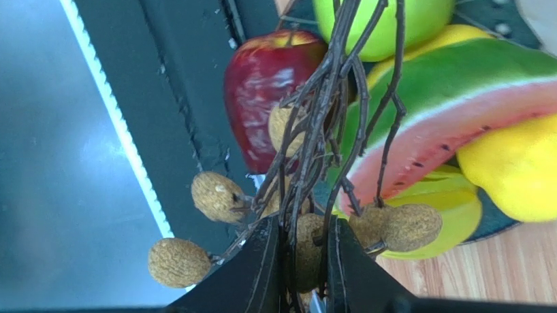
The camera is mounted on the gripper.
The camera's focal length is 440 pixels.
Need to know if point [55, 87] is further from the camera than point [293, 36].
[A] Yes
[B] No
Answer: A
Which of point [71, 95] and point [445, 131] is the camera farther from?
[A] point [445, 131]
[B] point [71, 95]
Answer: B
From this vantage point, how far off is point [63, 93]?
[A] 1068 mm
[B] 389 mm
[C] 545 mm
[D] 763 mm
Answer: B
